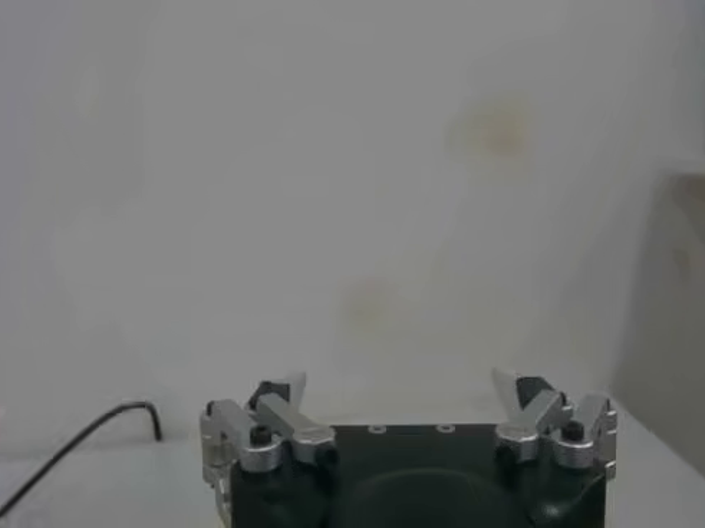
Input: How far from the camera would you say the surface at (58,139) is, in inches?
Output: Looks like 20 inches.
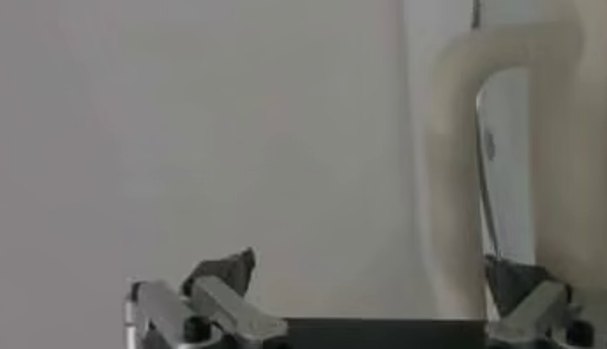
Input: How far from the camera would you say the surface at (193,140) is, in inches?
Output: Looks like 19 inches.
